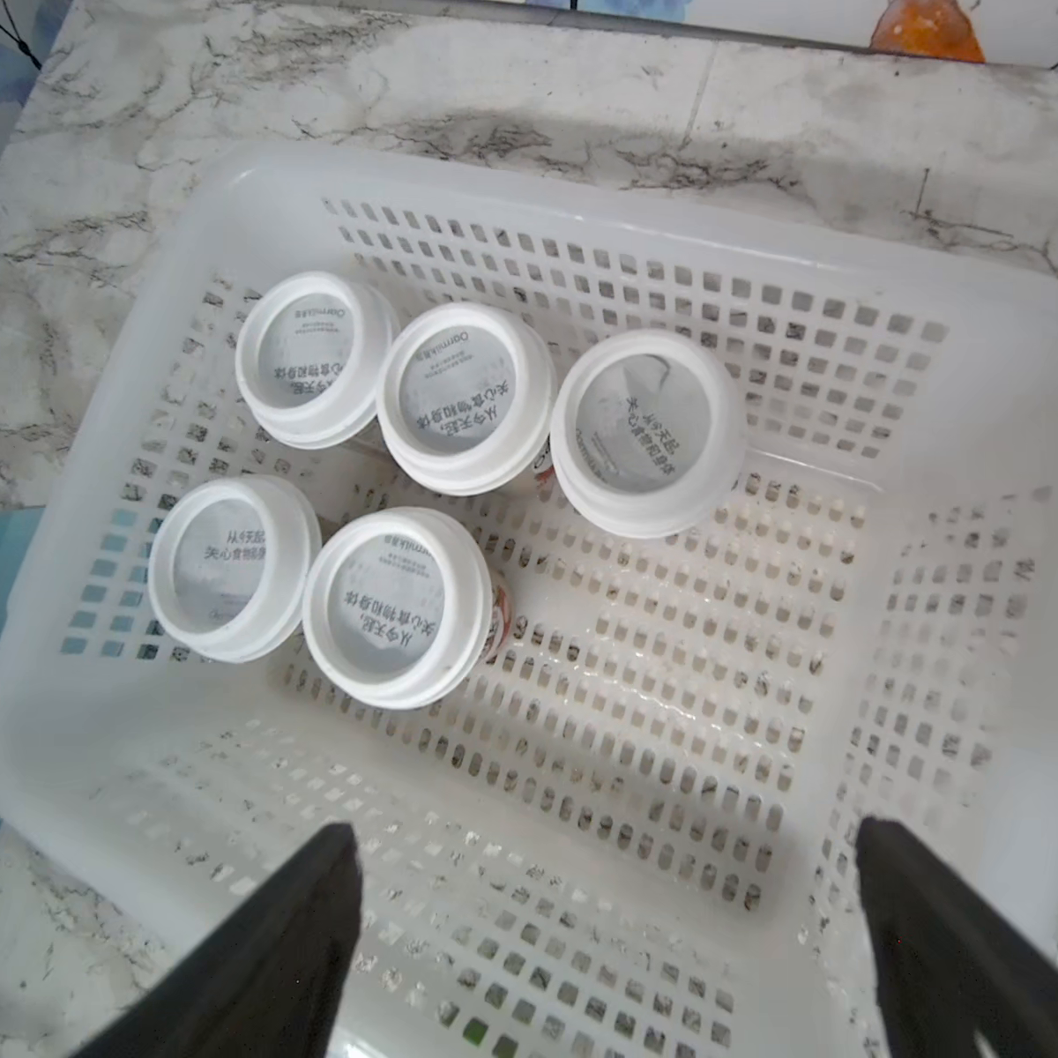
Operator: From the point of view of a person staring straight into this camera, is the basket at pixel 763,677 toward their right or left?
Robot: left
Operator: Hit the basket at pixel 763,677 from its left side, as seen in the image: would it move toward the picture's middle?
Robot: no
